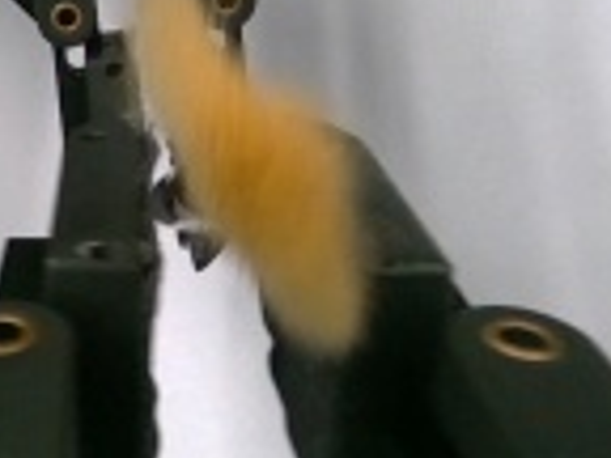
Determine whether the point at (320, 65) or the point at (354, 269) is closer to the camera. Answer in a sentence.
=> The point at (354, 269) is closest.
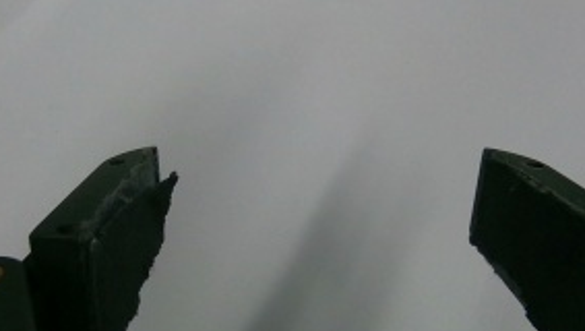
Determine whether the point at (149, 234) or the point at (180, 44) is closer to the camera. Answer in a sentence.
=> The point at (149, 234) is closest.
